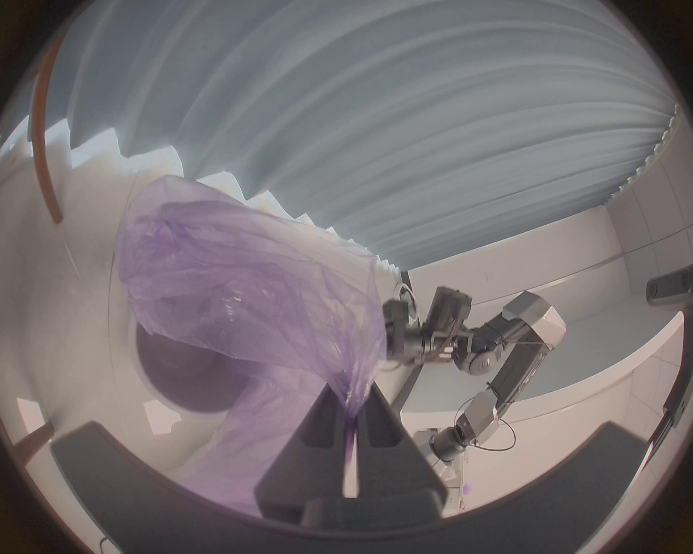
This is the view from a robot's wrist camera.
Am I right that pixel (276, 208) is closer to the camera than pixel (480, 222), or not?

Yes.

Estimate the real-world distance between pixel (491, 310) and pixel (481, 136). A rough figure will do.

1758mm.

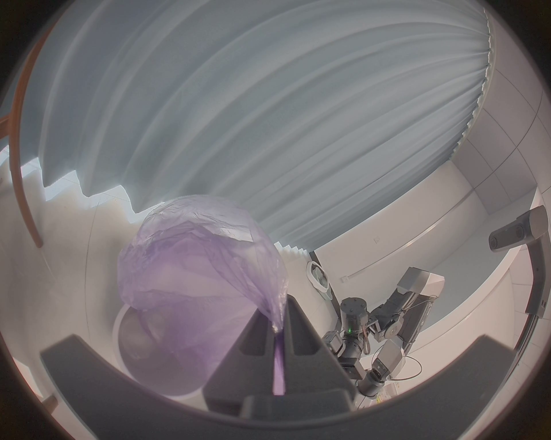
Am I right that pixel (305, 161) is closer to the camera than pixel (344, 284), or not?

Yes.

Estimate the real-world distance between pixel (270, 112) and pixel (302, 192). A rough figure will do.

463mm.

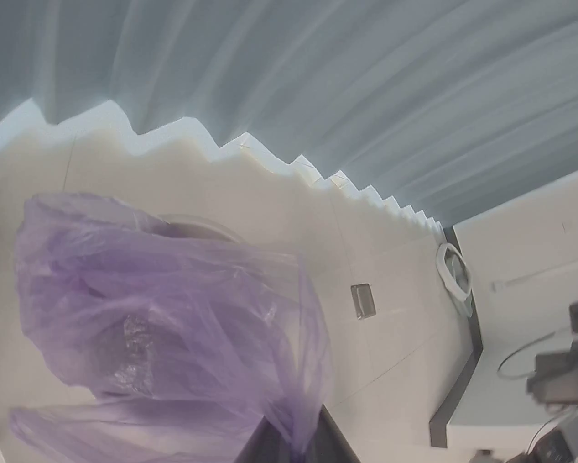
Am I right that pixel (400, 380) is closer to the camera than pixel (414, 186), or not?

Yes.

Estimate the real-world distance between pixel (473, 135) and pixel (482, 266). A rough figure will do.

1210mm.

